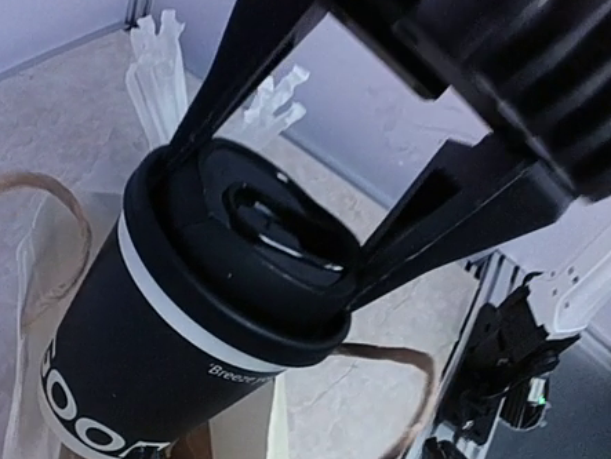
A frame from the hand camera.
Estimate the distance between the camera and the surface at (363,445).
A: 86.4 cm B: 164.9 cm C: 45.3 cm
C
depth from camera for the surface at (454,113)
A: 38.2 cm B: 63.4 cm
B
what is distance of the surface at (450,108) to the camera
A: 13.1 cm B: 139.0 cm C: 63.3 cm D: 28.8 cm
C
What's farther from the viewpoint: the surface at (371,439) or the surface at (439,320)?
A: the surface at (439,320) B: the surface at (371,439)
A
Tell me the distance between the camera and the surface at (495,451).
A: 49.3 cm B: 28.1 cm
A
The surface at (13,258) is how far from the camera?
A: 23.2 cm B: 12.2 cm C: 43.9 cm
C
